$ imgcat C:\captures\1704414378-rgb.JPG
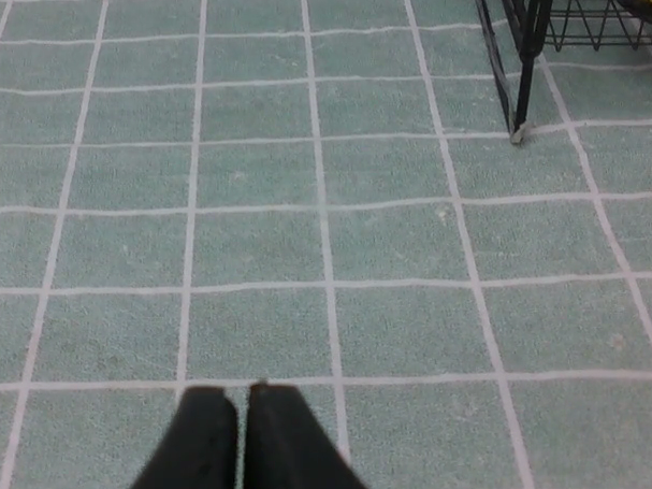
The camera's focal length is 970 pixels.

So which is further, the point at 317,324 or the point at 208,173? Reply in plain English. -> Between the point at 317,324 and the point at 208,173, the more distant from the lens is the point at 208,173.
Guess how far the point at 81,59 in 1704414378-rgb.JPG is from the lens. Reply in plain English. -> Measured from the camera, the point at 81,59 in 1704414378-rgb.JPG is 42.5 cm away.
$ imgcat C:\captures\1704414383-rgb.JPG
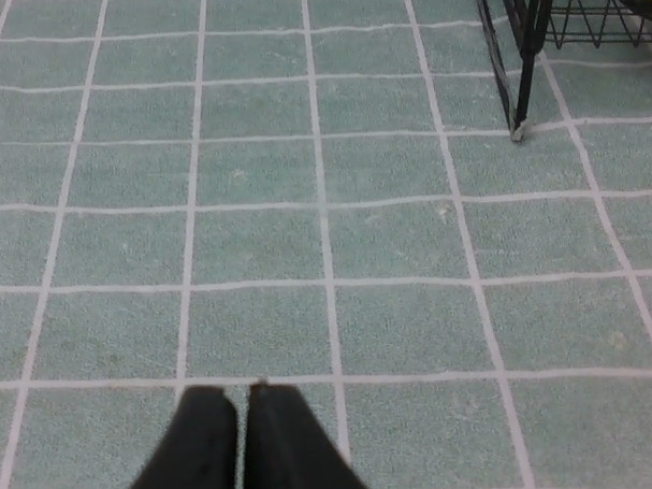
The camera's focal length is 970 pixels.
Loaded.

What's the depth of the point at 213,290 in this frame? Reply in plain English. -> From where the picture was taken, the point at 213,290 is about 32.4 cm away.
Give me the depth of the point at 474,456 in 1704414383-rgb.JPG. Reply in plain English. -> The depth of the point at 474,456 in 1704414383-rgb.JPG is 28.1 cm.
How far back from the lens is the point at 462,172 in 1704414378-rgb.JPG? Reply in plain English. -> The camera sees the point at 462,172 in 1704414378-rgb.JPG at a depth of 37.3 cm.
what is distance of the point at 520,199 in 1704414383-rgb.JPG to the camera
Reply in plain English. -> In camera coordinates, the point at 520,199 in 1704414383-rgb.JPG has a depth of 36.0 cm.
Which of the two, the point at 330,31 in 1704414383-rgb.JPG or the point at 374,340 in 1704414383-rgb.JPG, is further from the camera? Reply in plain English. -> Of the pair the point at 330,31 in 1704414383-rgb.JPG and the point at 374,340 in 1704414383-rgb.JPG, the one farther out is the point at 330,31 in 1704414383-rgb.JPG.
